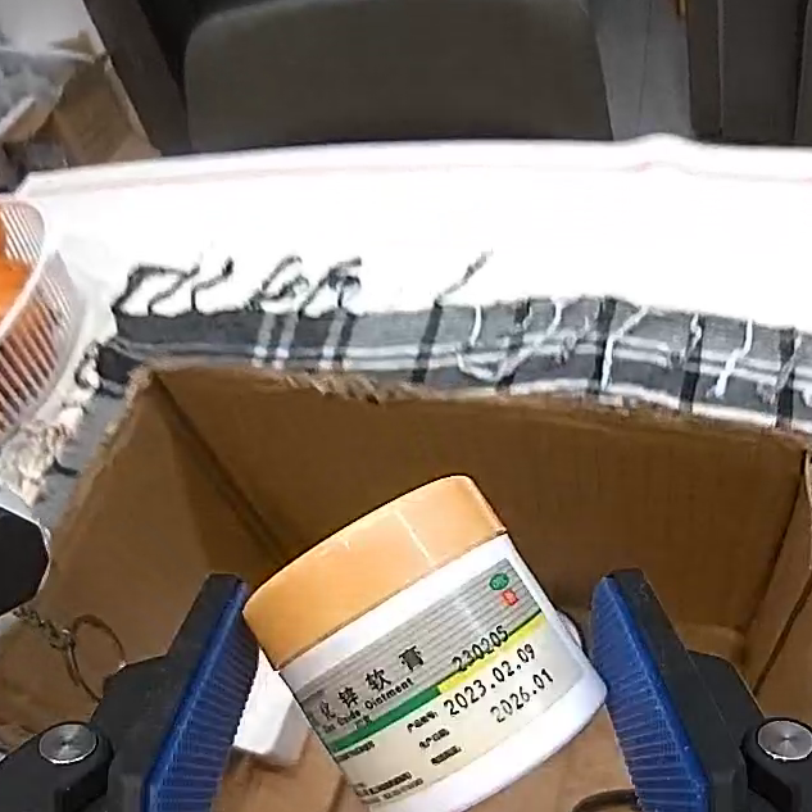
Which one's nearer, the cardboard box seen at (227, 466) or the yellow lid? Answer: The yellow lid is closer to the camera.
